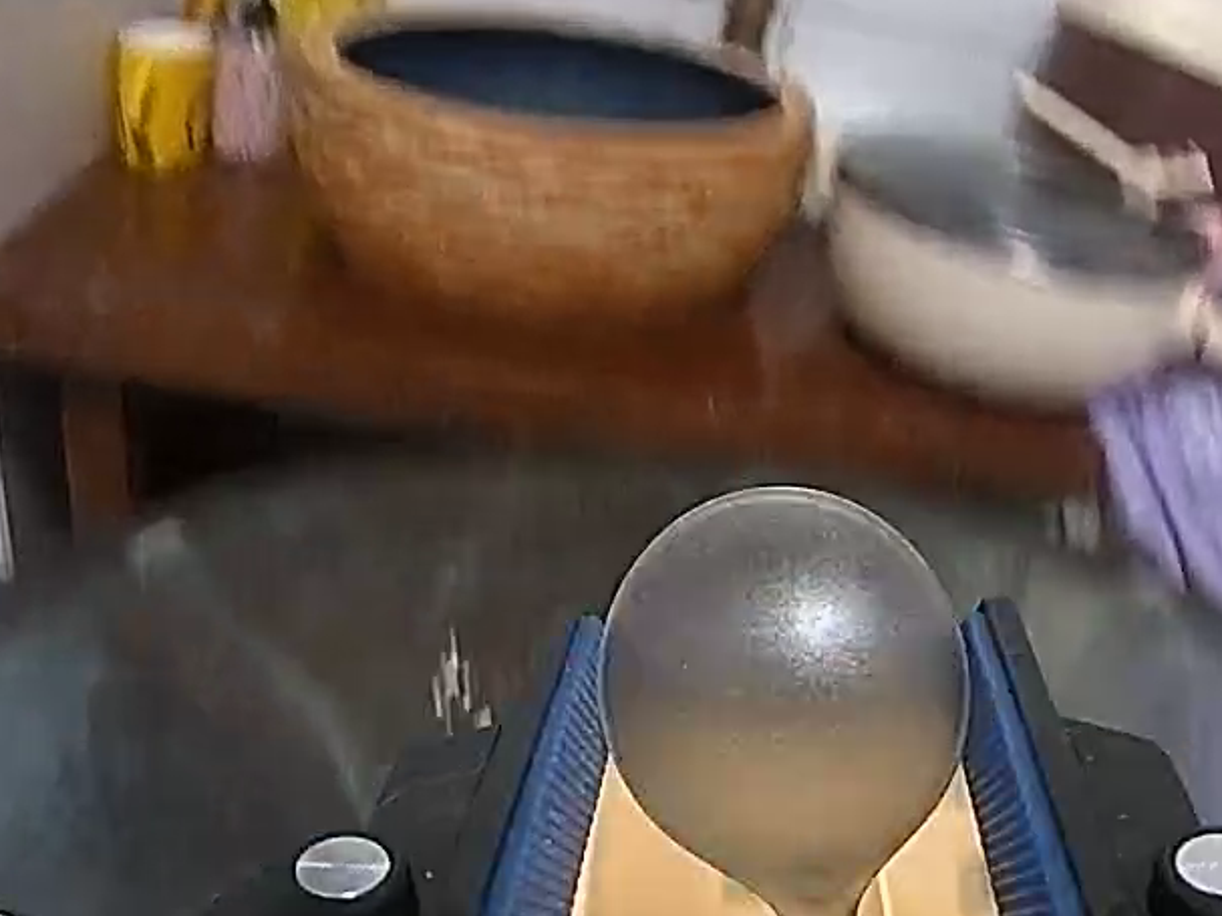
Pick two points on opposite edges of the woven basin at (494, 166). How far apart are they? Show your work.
Physical size ≈ 34.7 cm
Edges: (293, 131), (791, 214)
Size in the image = √((791 - 293)² + (214 - 131)²) = 505 px
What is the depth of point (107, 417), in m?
0.736
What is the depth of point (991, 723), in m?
0.101
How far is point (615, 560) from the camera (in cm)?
59.7
